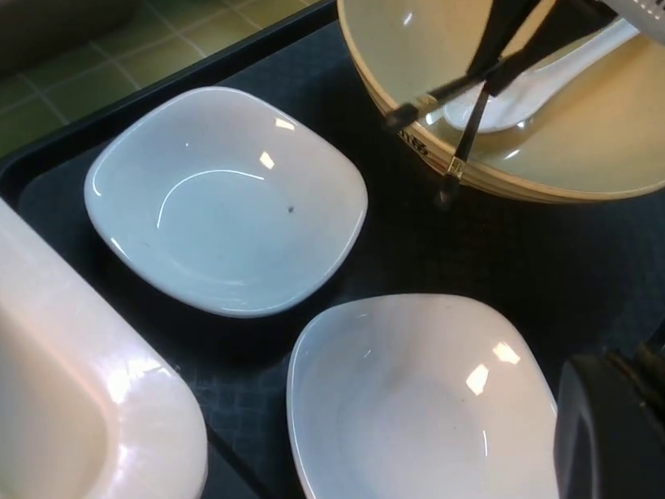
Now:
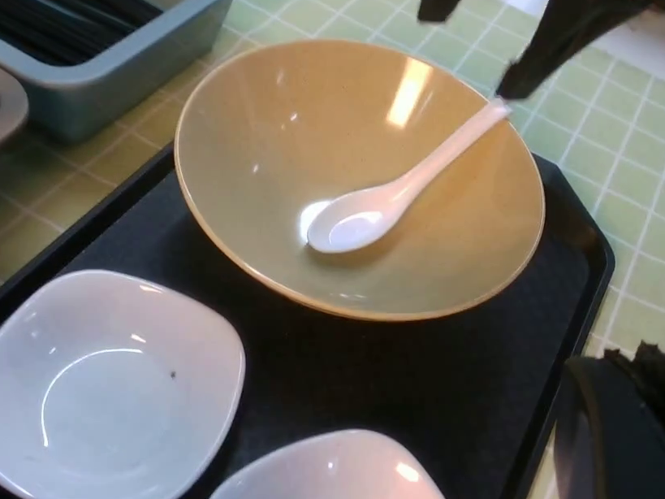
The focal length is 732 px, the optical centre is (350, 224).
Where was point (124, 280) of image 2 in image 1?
[263, 108]
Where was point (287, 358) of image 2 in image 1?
[403, 225]
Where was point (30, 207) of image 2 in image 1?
[178, 30]
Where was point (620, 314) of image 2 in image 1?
out of view
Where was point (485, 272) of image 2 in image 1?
[632, 178]
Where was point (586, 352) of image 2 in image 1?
out of view
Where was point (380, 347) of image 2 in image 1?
[498, 238]
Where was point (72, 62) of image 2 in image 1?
out of view
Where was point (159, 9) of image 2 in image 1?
out of view
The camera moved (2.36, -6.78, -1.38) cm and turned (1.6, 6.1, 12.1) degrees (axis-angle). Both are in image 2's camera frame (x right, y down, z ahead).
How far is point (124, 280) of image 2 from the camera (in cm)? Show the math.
Match in image 1: (263, 108)
Lens distortion: small
Corrected for the turn = (263, 108) rotated by (-1.6, -6.1, -12.1) degrees = (163, 156)
Shift in y = 156 - 280 = -124 px
Pixels from centre = 156 - 224 = -68 px
Depth = (focal length × move down - pixels from centre × move ahead) / shift = (732 × (-6.78) - (-68) × (-1.38)) / (-124) = (-4962.96 - 93.84) / (-124) = -5056.8 / (-124) = 40.8 cm
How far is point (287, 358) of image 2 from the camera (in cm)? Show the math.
Match in image 1: (403, 225)
Lens distortion: small
Corrected for the turn = (403, 225) rotated by (-1.6, -6.1, -12.1) degrees = (327, 242)
Shift in y = 242 - 358 = -116 px
Pixels from centre = 242 - 224 = 18 px
Depth = (focal length × move down - pixels from centre × move ahead) / shift = (732 × (-6.78) - 18 × (-1.38)) / (-116) = (-4962.96 - (-24.84)) / (-116) = -4938.12 / (-116) = 42.6 cm
